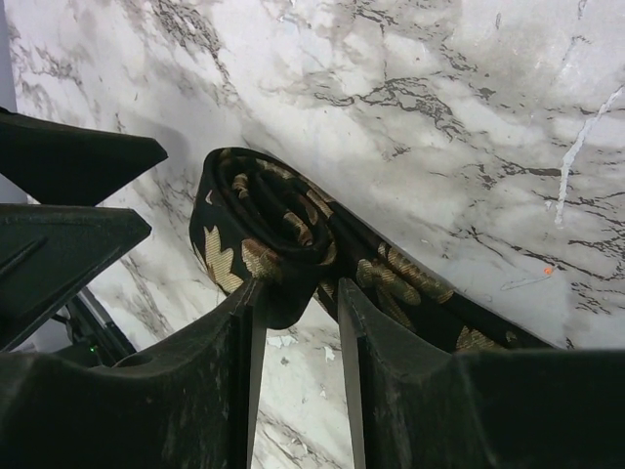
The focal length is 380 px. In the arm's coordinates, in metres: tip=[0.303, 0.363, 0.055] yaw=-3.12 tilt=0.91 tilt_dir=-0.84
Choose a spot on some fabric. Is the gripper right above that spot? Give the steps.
Fabric: at (264, 224)
Going straight down, the gripper lands at: (300, 287)
Error right in the image ≈ -0.017 m
Error up in the image ≈ 0.023 m
Image right, in the arm's axes = (cos(yaw), sin(yaw)) = (cos(-3.12), sin(-3.12)) = (-1.000, -0.022)
Image up, in the arm's axes = (-sin(yaw), cos(yaw)) = (0.022, -1.000)
Move = error right × image right + error up × image up = -0.017 × (-1.000, -0.022) + 0.023 × (0.022, -1.000) = (0.018, -0.023) m
Goal = tip + move = (0.303, 0.363) + (0.018, -0.023) = (0.321, 0.340) m
Distance to move = √(0.018² + (-0.023)²) = 0.029 m
Lined up (within 0.02 m)? 0.029 ≥ 0.02, so no
